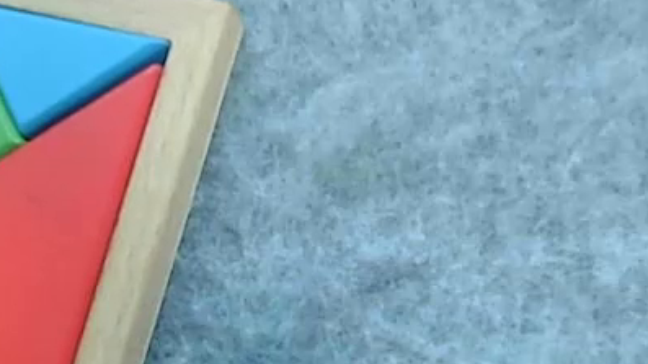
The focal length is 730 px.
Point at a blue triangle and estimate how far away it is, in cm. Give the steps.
Position in the image: (53, 64)
Edges: (43, 129), (65, 20)
Apparent size = √((65 − 43)² + (129 − 20)²) = 111 px
Actual size ≈ 2.2 cm
Distance from the camera = focal length × actual size ÷ apparent size = 730 × 2.2 ÷ 111 = 14.5 cm
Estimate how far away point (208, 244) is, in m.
0.144
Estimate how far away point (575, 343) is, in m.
0.131
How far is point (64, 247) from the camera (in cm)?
13.8
